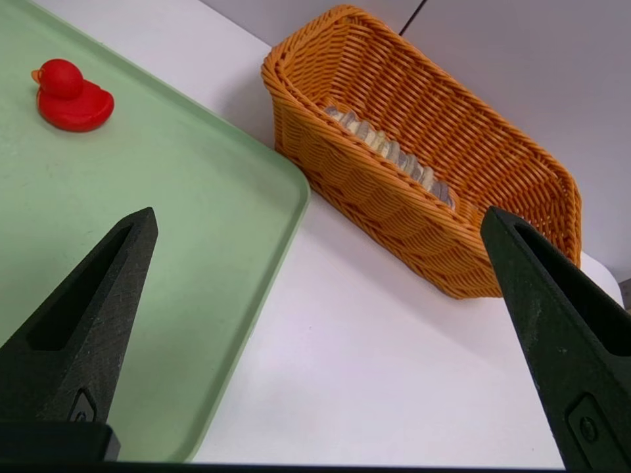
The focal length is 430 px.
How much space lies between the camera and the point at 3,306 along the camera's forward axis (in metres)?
0.219

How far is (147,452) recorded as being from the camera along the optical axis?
217 mm

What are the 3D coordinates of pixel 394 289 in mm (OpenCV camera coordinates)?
(65, 45, 367)

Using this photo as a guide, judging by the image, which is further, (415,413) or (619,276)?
(619,276)

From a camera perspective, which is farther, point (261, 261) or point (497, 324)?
point (497, 324)

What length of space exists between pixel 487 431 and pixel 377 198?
0.197 meters

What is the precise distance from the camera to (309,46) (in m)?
0.359

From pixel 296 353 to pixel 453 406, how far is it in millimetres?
133

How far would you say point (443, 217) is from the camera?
306 millimetres

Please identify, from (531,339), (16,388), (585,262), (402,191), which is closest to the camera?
(16,388)

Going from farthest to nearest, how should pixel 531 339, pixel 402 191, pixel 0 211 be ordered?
pixel 402 191 > pixel 0 211 > pixel 531 339

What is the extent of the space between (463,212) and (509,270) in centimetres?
36.9

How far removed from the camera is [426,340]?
1.159 feet

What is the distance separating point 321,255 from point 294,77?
0.151 metres

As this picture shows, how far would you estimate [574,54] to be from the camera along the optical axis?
1.317ft

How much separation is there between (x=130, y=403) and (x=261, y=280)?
118mm

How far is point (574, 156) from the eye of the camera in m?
0.471

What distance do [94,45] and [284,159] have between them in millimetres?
183

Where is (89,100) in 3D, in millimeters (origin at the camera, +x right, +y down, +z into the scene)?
(-161, -96, 289)

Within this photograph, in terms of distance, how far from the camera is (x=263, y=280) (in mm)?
306

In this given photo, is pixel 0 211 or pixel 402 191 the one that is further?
pixel 402 191

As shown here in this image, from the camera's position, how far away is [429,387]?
1.081 ft

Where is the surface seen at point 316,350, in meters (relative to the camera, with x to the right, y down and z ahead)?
(0.000, 0.080, 0.301)
